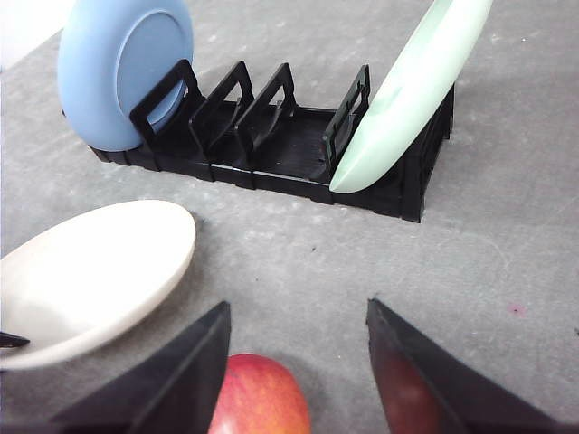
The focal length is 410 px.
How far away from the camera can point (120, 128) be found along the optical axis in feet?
1.389

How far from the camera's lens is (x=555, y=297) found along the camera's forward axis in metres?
0.281

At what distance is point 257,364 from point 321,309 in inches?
3.64

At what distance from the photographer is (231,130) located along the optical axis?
1.505 feet

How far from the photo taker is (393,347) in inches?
3.77

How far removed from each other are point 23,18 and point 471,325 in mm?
1029

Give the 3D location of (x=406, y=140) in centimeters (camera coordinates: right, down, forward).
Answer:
(6.8, -4.7, 25.6)

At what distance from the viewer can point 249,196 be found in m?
0.414

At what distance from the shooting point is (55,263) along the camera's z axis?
1.274 feet

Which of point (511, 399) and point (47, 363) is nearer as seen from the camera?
point (511, 399)

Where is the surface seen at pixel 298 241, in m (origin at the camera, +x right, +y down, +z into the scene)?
(0.001, 0.023, 0.364)

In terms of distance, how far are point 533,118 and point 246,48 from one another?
0.408 meters

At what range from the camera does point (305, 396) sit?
0.279m

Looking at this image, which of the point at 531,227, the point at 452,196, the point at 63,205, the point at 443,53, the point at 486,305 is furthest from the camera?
the point at 63,205

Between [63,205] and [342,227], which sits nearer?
[342,227]

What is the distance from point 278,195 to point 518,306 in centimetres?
22.7

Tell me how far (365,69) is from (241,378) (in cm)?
28.7

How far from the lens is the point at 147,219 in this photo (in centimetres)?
40.6

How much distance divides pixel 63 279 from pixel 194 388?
1.138 feet

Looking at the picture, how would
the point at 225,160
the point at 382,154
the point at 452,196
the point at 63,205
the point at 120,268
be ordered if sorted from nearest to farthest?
the point at 382,154, the point at 452,196, the point at 120,268, the point at 225,160, the point at 63,205

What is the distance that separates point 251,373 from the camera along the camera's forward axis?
226 mm

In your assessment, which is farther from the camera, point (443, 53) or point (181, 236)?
point (181, 236)

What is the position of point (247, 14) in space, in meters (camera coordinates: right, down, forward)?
(-0.084, -0.339, 0.690)
